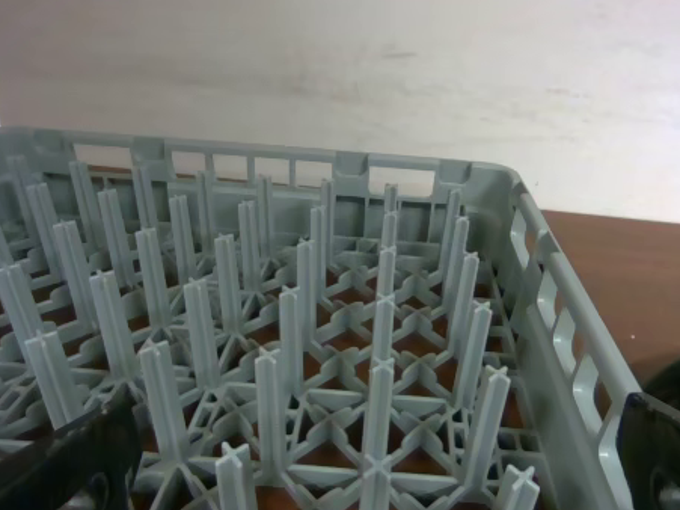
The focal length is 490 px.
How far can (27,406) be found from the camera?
31.1 centimetres

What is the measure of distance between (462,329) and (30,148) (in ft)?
1.401

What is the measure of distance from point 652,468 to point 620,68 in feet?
1.829

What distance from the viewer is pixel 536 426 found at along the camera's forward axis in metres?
0.287

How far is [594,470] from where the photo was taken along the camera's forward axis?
214 mm

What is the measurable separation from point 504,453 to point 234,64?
51.1cm

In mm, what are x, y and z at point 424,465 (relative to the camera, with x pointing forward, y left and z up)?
(272, -48, -118)

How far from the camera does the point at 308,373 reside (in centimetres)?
33.6

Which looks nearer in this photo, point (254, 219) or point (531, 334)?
point (531, 334)

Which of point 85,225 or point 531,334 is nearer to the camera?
point 531,334

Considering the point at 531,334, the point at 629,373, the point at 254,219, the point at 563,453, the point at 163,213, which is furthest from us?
the point at 163,213

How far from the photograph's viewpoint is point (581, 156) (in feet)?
1.854

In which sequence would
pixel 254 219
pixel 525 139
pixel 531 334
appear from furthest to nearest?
pixel 525 139 → pixel 254 219 → pixel 531 334

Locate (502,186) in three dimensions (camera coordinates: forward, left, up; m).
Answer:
(0.429, -0.147, 0.062)

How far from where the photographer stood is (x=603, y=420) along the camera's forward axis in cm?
21.9

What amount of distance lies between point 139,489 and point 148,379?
6.4cm

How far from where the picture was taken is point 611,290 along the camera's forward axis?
17.60 inches

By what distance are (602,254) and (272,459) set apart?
41.9cm

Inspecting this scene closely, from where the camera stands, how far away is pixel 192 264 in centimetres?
42.0

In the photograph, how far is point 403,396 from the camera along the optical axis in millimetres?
307

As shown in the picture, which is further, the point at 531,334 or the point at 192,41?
the point at 192,41

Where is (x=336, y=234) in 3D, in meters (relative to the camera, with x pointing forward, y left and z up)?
(0.490, 0.002, 0.020)

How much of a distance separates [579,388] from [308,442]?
0.150 meters
